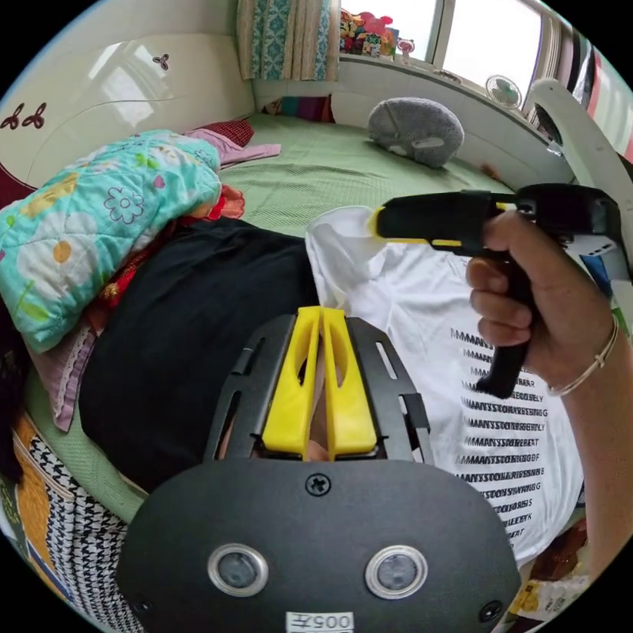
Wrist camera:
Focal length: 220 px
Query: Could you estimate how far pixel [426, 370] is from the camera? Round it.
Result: Roughly 0.28 metres
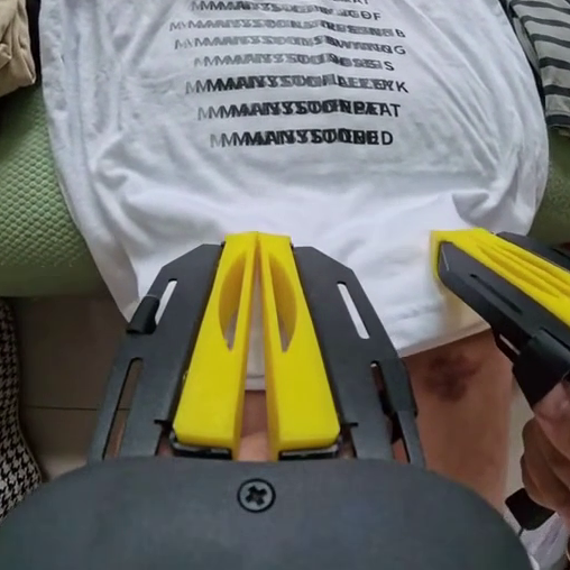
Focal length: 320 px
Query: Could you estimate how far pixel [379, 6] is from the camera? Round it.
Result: Roughly 0.29 metres
